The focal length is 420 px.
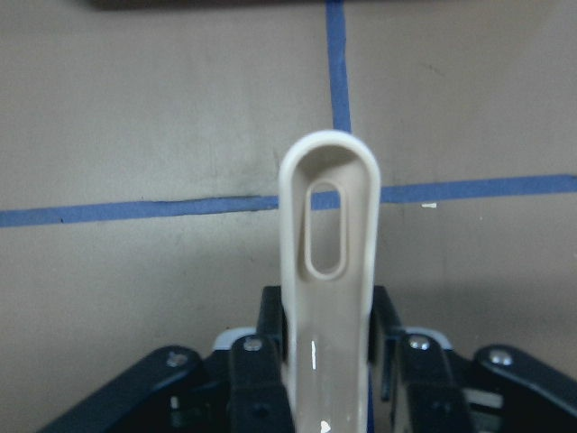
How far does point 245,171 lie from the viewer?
239 millimetres

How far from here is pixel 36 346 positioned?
0.803 ft

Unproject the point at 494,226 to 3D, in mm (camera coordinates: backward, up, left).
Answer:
(-226, -6, -110)

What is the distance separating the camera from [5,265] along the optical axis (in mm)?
249

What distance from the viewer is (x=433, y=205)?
0.752 feet

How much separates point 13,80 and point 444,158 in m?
0.262

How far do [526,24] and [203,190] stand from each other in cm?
20.2

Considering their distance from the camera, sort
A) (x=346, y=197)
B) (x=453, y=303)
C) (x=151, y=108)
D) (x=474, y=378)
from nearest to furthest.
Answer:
(x=474, y=378), (x=346, y=197), (x=453, y=303), (x=151, y=108)

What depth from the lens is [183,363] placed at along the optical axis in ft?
0.330

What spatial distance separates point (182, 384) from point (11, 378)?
21.1 cm

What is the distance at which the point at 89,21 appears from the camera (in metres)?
0.253

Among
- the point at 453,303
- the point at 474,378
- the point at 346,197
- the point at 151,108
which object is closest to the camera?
the point at 474,378

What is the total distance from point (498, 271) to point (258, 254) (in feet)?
0.430

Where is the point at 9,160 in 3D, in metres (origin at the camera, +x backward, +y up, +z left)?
(-0.252, 0.034, 0.172)

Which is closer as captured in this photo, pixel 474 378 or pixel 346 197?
pixel 474 378

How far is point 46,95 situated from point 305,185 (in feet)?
0.628

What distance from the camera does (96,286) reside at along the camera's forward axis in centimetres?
24.4

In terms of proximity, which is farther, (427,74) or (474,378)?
(427,74)

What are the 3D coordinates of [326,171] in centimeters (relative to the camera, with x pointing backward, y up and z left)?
(-15.9, 1.7, -1.3)

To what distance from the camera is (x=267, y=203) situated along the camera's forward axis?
23.7 centimetres

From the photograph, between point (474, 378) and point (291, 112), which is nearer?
point (474, 378)

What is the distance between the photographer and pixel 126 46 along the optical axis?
250mm

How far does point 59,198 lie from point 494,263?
252 millimetres
